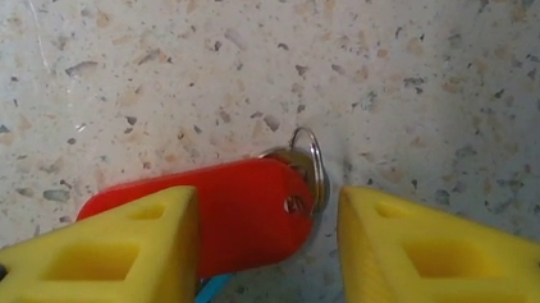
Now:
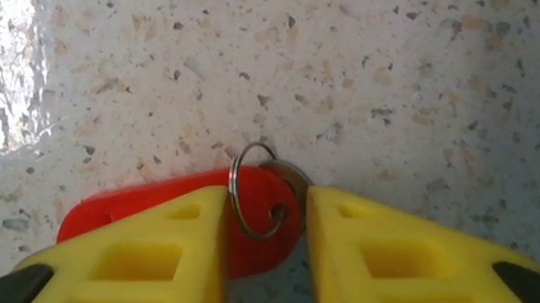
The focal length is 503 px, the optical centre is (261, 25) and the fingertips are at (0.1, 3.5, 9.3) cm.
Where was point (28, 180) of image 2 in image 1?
[70, 151]
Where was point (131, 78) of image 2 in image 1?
[172, 49]
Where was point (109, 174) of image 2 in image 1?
[150, 144]
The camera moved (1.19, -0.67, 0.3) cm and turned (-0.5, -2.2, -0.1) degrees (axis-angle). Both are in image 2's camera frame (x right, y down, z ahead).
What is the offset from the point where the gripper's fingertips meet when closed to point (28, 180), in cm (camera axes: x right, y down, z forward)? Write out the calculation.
In image 1: (70, 151)
Lens distortion: small
With the camera's turn undone = (70, 151) rotated by (0.5, 2.2, 0.1) degrees = (92, 144)
Disparity in x = 92 - 28 = 64 px
Pixels from centre = 92 - 261 = -169 px
Depth = (focal length · move right - pixels from centre · move ahead) / disparity = (503 · 1.19 - (-169) · 0.3) / 64 = (598.57 - (-50.7)) / 64 = 649.27 / 64 = 10.1 cm
Right of the camera = (x - centre x) · depth / focal length = (28 - 261) · 10.1 / 503 = -4.7 cm
Down from the camera = (y - centre y) · depth / focal length = (180 - 25) · 10.1 / 503 = 3.1 cm
From the fingertips = (right, down, depth) - fingertips = (-4.7, 3.1, 10.1) - (0.1, 3.5, 9.3) = (-4.8, -0.4, 0.8) cm
Between the fingers? maybe
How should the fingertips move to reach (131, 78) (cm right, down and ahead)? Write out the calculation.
In image 1: (172, 49)
Lens distortion: small
With the camera's turn undone = (172, 49) rotated by (0.5, 2.2, 0.1) degrees = (192, 44)
Disparity in x = 192 - 131 = 61 px
Pixels from centre = 192 - 261 = -69 px
Depth = (focal length · move right - pixels from centre · move ahead) / disparity = (503 · 1.19 - (-69) · 0.3) / 61 = (598.57 - (-20.7)) / 61 = 619.27 / 61 = 10.2 cm
Right of the camera = (x - centre x) · depth / focal length = (131 - 261) · 10.2 / 503 = -2.6 cm
Down from the camera = (y - centre y) · depth / focal length = (78 - 25) · 10.2 / 503 = 1.1 cm
From the fingertips = (right, down, depth) - fingertips = (-2.6, 1.1, 10.2) - (0.1, 3.5, 9.3) = (-2.7, -2.4, 0.9) cm
Between the fingers? no
